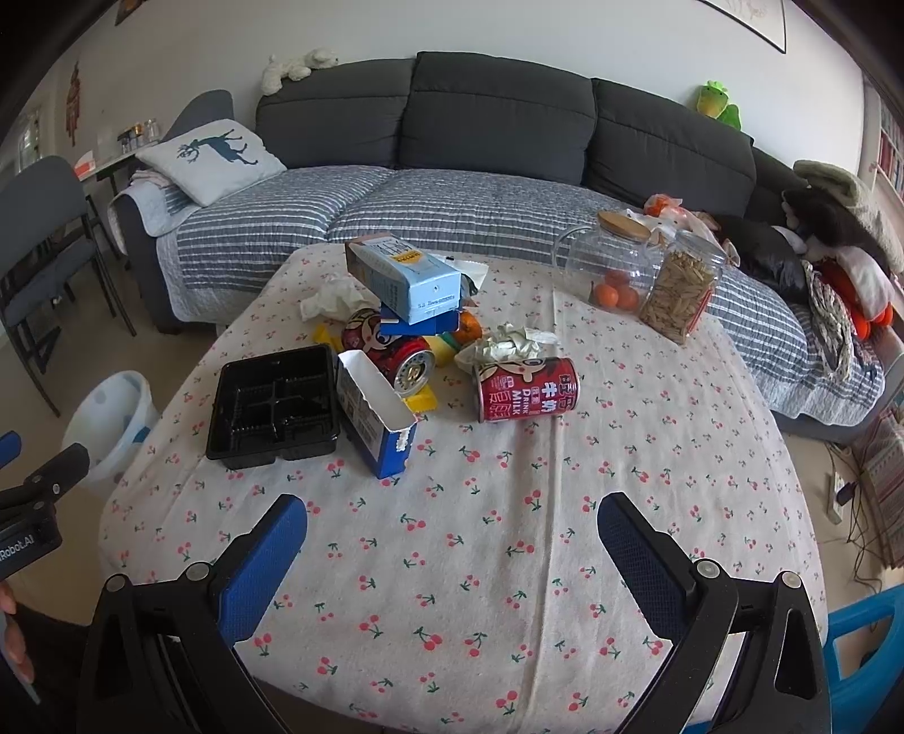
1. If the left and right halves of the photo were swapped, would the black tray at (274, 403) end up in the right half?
yes
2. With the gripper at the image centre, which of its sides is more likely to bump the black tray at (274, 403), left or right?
left
